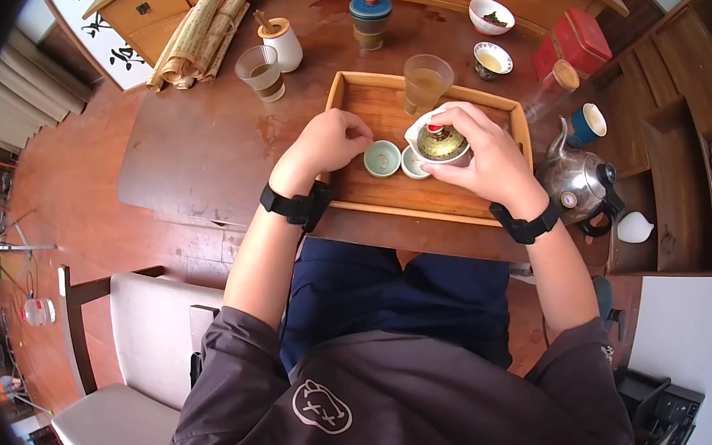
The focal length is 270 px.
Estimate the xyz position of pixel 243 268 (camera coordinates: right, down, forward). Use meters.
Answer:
(-0.142, 0.056, 0.316)

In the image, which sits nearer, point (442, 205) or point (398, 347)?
point (398, 347)

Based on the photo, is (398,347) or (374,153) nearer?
(398,347)

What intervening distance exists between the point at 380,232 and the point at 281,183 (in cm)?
19.9

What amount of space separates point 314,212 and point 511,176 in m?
0.253

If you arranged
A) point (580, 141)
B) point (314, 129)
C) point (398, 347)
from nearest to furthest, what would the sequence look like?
1. point (314, 129)
2. point (398, 347)
3. point (580, 141)

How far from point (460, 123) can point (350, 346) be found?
0.344 meters

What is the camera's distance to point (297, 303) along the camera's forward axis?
0.507m

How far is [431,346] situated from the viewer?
35.7 cm

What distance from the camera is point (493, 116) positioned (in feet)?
1.484

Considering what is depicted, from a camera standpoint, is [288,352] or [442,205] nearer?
[442,205]

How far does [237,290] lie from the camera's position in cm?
31.8

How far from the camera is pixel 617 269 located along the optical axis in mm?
1089

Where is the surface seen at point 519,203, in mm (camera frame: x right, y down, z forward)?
(185, -23, 269)

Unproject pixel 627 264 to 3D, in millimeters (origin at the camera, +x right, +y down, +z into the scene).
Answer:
(1695, 255, 1039)

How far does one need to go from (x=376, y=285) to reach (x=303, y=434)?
12.25 inches

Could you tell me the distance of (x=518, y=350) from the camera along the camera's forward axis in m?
0.979

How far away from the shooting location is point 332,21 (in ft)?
1.638

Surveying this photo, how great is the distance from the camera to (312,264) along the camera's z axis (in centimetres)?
53.5

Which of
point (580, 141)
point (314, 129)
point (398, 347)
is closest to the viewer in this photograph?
point (314, 129)

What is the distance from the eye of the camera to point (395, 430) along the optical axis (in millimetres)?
210

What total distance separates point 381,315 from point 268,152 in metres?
0.354

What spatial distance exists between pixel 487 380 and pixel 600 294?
3.543ft
